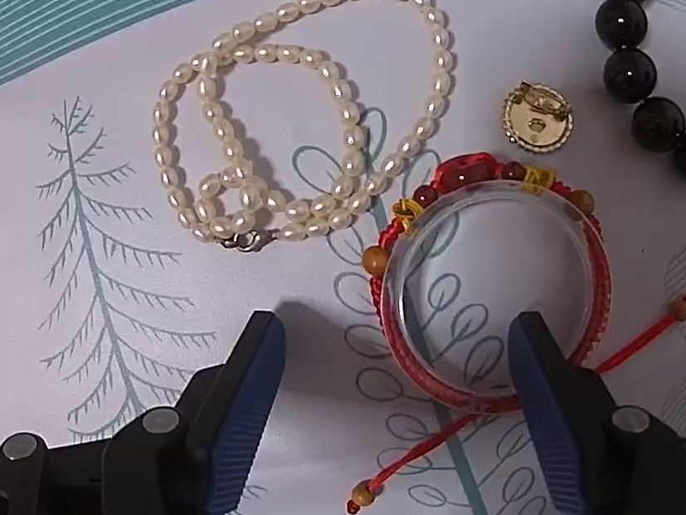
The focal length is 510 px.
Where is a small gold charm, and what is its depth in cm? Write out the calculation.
Position in the image: (537, 112)
Edge pixels: (504, 101), (570, 134)
Apparent size = sqrt((570 - 504)^2 + (134 - 101)^2) = 74 px
Real size ≈ 2.0 cm
Distance = focal length * real size / apparent size = 510 * 2.0 / 74 = 13.8 cm
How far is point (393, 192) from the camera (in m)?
0.13
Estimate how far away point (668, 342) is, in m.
0.12
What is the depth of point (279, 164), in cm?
13.2
